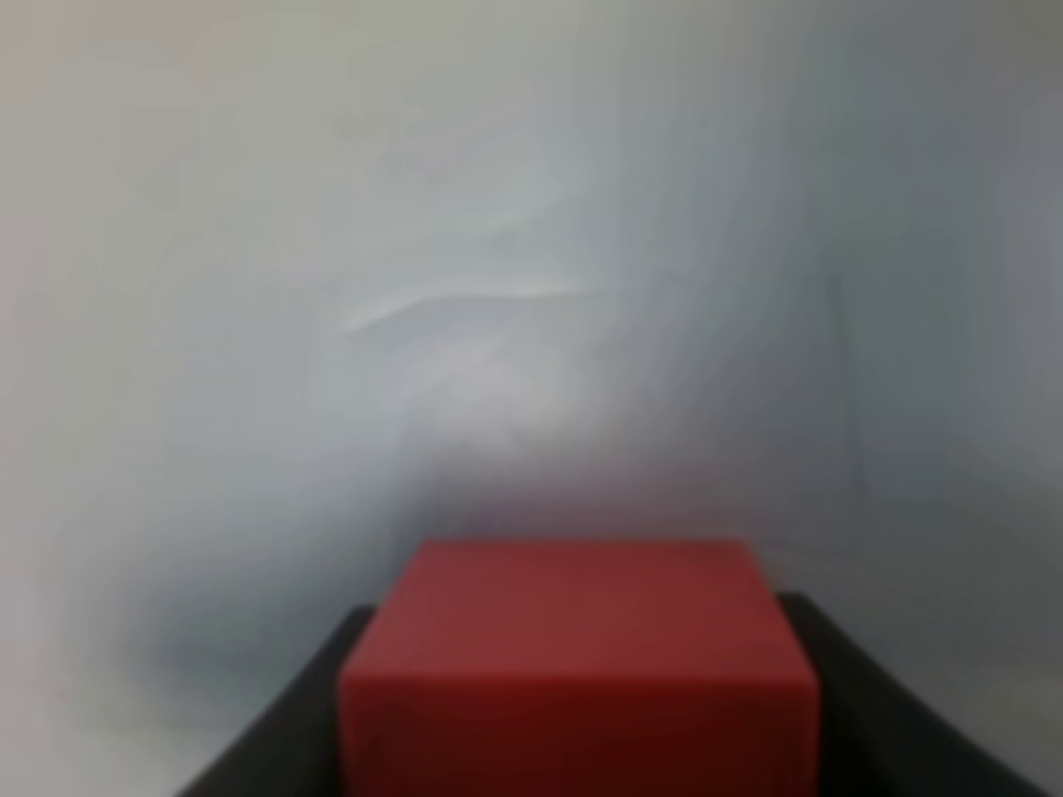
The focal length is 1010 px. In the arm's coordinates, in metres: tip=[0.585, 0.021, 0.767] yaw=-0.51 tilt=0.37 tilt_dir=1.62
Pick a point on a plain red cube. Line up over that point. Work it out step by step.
Plain red cube: at (583, 658)
Going straight down, the gripper lands at: (555, 651)
Gap right in the picture ≈ 0.005 m
Gap up in the picture ≈ 0.005 m
Picture right, in the arm's axes = (cos(yaw), sin(yaw)) = (cos(-0.51), sin(-0.51)) = (0.873, -0.488)
Picture up, in the arm's axes = (-sin(yaw), cos(yaw)) = (0.488, 0.873)
Move = gap right × picture right + gap up × picture up = 0.005 × (0.873, -0.488) + 0.005 × (0.488, 0.873) = (0.007, 0.002) m
Target = tip + move = (0.585, 0.021) + (0.007, 0.002) = (0.592, 0.023) m
Length of the move = √(0.007² + 0.002²) = 0.007 m
Lined up before the move (within 0.02 m)? 0.007 < 0.02, so yes
